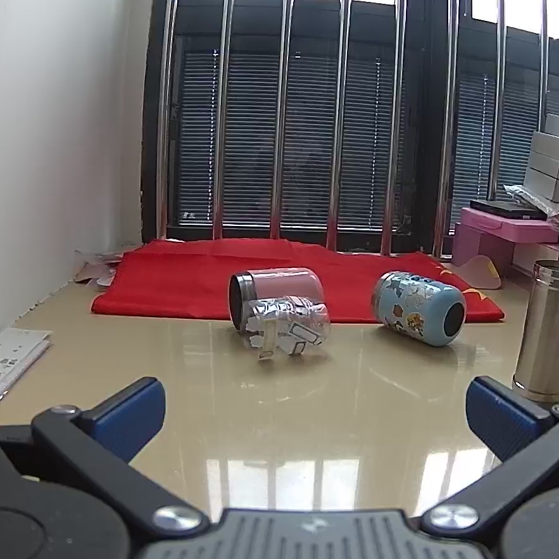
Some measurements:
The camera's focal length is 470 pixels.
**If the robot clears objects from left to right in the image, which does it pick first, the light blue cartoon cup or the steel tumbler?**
the light blue cartoon cup

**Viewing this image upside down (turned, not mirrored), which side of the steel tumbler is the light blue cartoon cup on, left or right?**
right

